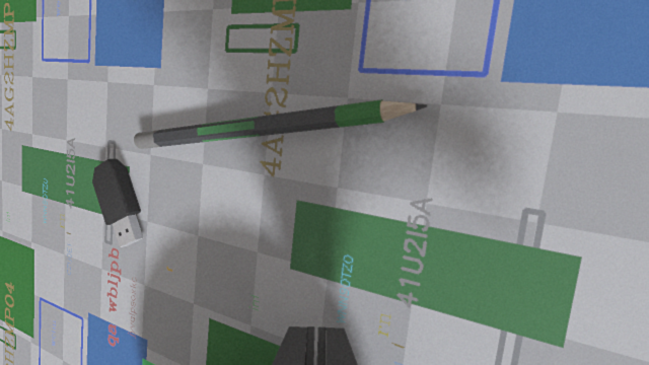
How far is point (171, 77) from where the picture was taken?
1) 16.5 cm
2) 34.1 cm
1
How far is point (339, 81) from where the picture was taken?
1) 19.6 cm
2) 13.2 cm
2
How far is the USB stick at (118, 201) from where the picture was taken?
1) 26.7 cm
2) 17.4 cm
2
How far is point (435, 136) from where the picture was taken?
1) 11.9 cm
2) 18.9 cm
1
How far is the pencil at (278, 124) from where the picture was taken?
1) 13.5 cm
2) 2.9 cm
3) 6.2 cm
1
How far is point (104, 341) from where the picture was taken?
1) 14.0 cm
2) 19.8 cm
2
